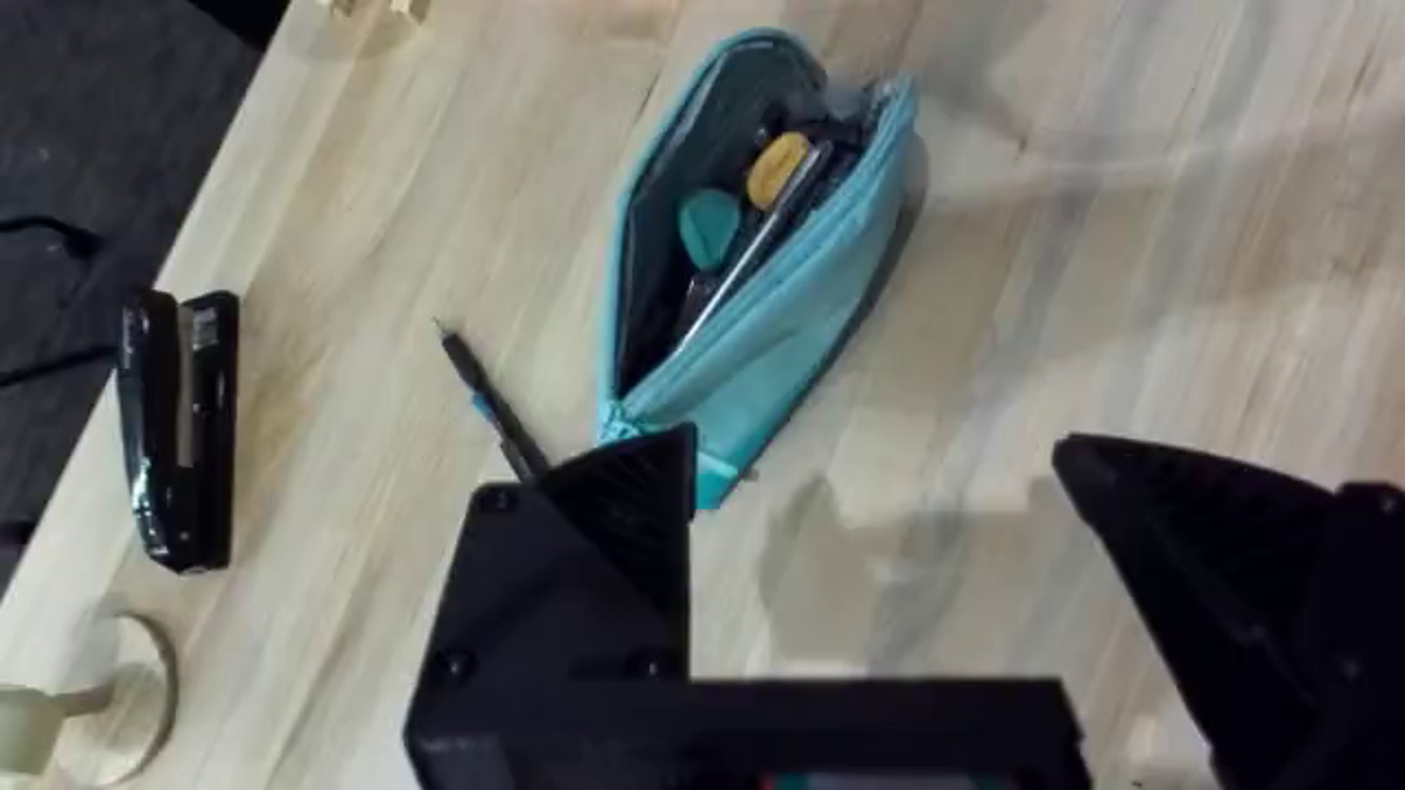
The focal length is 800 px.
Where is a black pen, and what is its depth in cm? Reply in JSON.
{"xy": [523, 457], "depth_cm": 44.1}
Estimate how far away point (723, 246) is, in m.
0.404
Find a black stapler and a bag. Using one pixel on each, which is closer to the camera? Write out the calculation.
Black stapler: pixel (178, 354), depth ≈ 50.3 cm
Bag: pixel (725, 382), depth ≈ 35.2 cm
Depths: 35.2 < 50.3
Answer: bag
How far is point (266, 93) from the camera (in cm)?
58.0
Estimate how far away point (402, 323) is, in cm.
49.7
